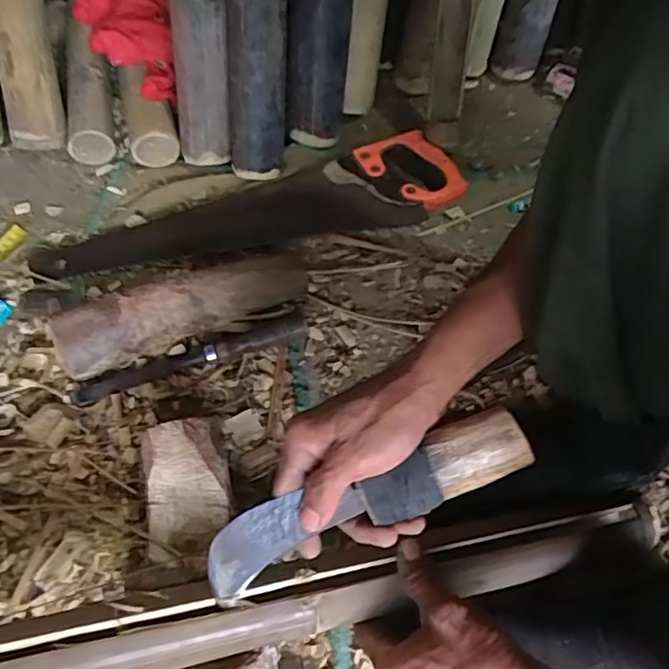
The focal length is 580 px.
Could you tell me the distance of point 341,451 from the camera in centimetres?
36.9

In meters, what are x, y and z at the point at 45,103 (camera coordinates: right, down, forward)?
(-0.339, -0.271, 0.686)

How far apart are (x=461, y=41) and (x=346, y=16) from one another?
14.5 centimetres

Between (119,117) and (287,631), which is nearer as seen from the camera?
(287,631)

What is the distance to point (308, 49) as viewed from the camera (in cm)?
67.3

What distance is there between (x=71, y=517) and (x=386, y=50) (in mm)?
683

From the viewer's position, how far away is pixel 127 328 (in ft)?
1.809

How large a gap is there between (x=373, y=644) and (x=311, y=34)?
0.614m

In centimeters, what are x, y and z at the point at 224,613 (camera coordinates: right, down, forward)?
(-7.7, 19.5, 40.9)

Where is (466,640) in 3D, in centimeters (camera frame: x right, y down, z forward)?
(8.5, 19.7, 37.8)

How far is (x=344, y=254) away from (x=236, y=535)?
0.370 metres

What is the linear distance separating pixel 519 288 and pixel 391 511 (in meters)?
0.176

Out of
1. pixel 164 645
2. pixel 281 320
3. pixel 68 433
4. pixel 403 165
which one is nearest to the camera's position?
pixel 164 645

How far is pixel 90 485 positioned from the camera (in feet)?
1.733

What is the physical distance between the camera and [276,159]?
2.290 ft

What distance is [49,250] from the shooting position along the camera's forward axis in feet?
2.159

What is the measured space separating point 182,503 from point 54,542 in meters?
0.121

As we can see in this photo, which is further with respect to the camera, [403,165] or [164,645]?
[403,165]

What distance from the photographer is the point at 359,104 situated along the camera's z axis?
2.531ft

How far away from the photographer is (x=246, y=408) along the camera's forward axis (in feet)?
1.892

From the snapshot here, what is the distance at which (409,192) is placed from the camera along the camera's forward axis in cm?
69.9

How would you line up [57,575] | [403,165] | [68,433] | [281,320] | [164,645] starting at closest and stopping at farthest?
[164,645]
[57,575]
[68,433]
[281,320]
[403,165]
